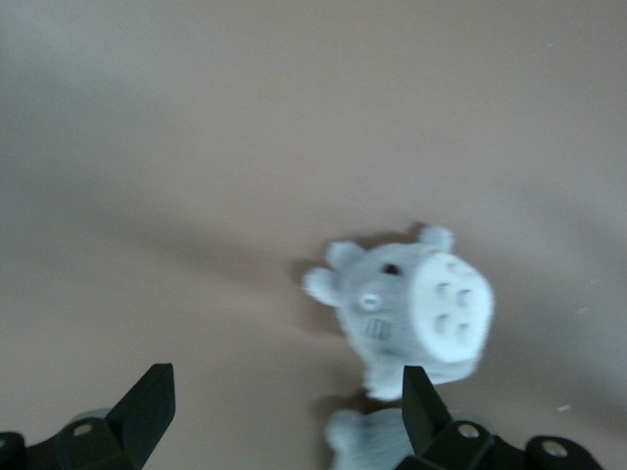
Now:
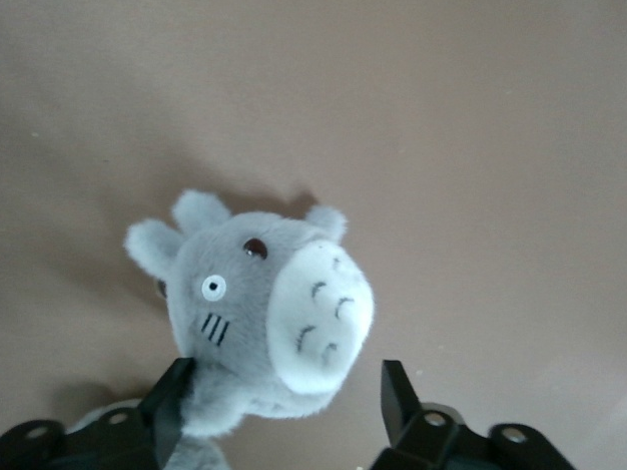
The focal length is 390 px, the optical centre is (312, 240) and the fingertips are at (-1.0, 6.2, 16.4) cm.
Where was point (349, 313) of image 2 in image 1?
[471, 300]
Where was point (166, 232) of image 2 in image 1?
[328, 274]
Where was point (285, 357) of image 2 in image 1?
[431, 339]
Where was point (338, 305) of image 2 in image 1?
[461, 296]
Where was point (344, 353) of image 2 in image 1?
[474, 329]
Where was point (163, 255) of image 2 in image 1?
[331, 289]
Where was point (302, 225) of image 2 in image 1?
[418, 246]
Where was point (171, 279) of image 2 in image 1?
[341, 303]
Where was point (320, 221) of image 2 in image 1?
[430, 240]
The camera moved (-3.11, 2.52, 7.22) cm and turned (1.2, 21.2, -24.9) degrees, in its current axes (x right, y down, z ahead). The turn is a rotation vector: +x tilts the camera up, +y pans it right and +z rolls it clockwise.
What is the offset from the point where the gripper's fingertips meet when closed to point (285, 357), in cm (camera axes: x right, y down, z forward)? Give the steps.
In image 1: (431, 339)
Lens distortion: small
Without the rotation = (431, 339) rotated by (-1.2, -21.2, 24.9) degrees = (235, 355)
Disparity in x = 235 - 285 = -50 px
Pixels from centre = 235 - 312 = -77 px
Depth = (focal length · move right - pixels from centre · move ahead) / disparity = (390 · (-3.11) - (-77) · 7.22) / (-50) = (-1212.9 - (-555.94)) / (-50) = -656.96 / (-50) = 13.1 cm
Right of the camera = (x - centre x) · depth / focal length = (285 - 312) · 13.1 / 390 = -0.9 cm
Down from the camera = (y - centre y) · depth / focal length = (357 - 240) · 13.1 / 390 = 3.9 cm
From the fingertips = (right, down, depth) - fingertips = (-0.9, 3.9, 13.1) - (-1.0, 6.2, 16.4) = (0.1, -2.3, -3.3) cm
Between the fingers? no
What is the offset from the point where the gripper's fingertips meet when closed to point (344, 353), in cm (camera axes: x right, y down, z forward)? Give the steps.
In image 1: (474, 329)
Lens distortion: small
Without the rotation = (474, 329) rotated by (-1.2, -21.2, 24.9) degrees = (276, 359)
Disparity in x = 276 - 344 = -68 px
Pixels from centre = 276 - 312 = -36 px
Depth = (focal length · move right - pixels from centre · move ahead) / disparity = (390 · (-3.11) - (-36) · 7.22) / (-68) = (-1212.9 - (-259.92)) / (-68) = -952.98 / (-68) = 14.0 cm
Right of the camera = (x - centre x) · depth / focal length = (344 - 312) · 14.0 / 390 = 1.1 cm
Down from the camera = (y - centre y) · depth / focal length = (353 - 240) · 14.0 / 390 = 4.1 cm
From the fingertips = (right, down, depth) - fingertips = (1.1, 4.1, 14.0) - (-1.0, 6.2, 16.4) = (2.1, -2.1, -2.4) cm
Between the fingers? no
